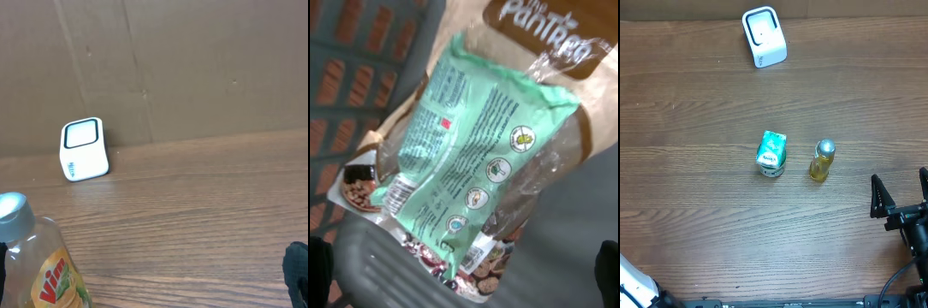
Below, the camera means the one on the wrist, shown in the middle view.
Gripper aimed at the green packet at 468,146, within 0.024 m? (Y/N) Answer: Y
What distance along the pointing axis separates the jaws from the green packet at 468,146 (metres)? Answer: 0.064 m
